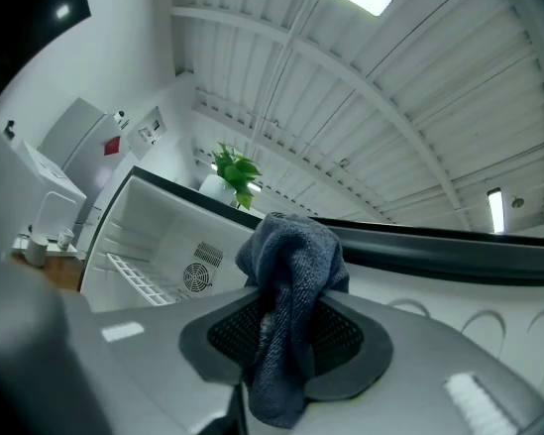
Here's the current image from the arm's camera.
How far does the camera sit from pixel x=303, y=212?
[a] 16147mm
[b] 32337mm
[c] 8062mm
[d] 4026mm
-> d
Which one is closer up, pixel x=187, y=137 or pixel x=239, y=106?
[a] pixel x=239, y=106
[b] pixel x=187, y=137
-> a
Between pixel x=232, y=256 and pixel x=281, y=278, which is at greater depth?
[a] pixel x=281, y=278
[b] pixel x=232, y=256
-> b
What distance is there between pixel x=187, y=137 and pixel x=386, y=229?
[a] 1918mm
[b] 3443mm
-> b
